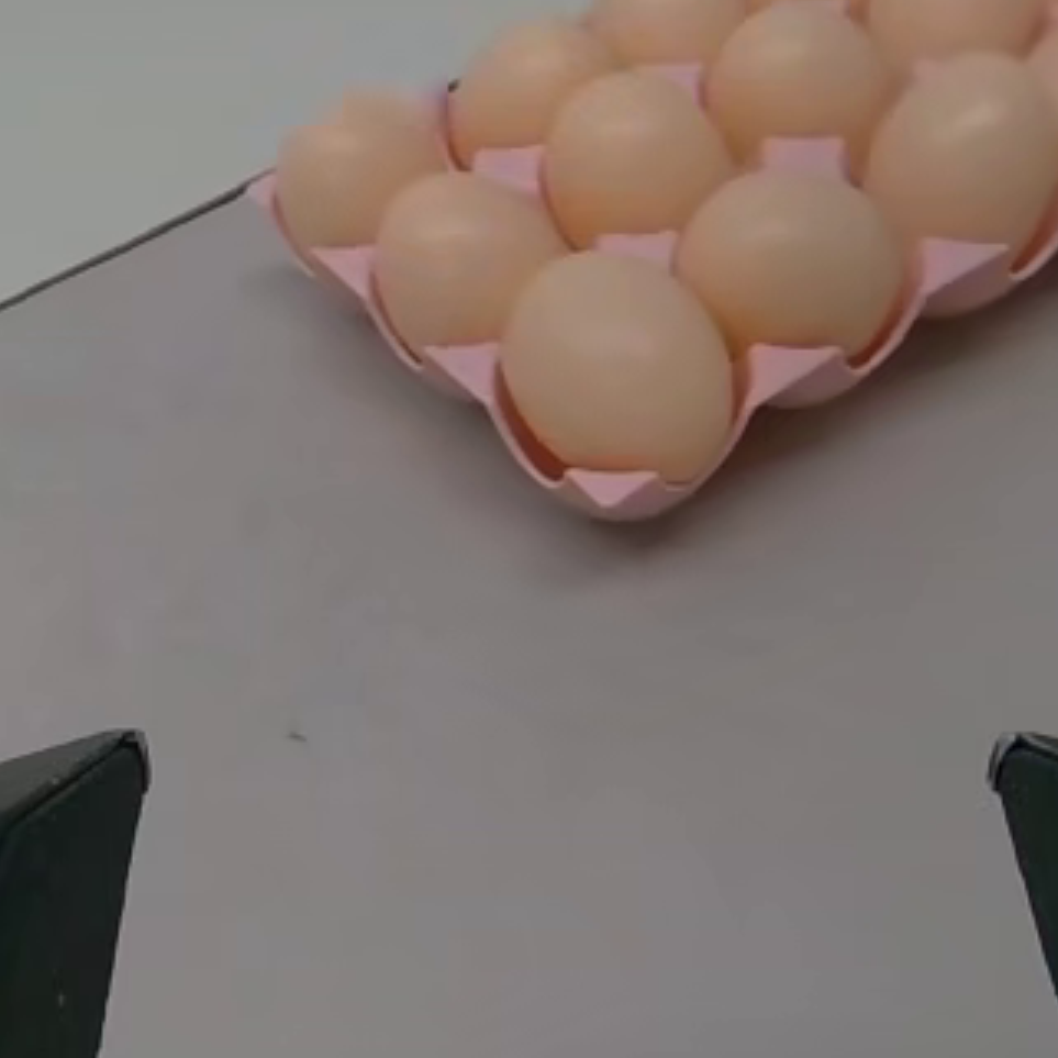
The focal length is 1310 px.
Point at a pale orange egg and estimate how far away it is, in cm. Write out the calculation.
Pixel: (509, 93)
Edge pixels: (456, 151), (579, 28)
Size in the image = √((579 - 456)² + (151 - 28)²) = 174 px
Actual size ≈ 3.8 cm
Depth = focal length × actual size / size in the image = 1310 × 3.8 / 174 = 28.6 cm
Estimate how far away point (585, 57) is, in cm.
28.0
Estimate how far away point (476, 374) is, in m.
0.240
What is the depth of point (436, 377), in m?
0.250
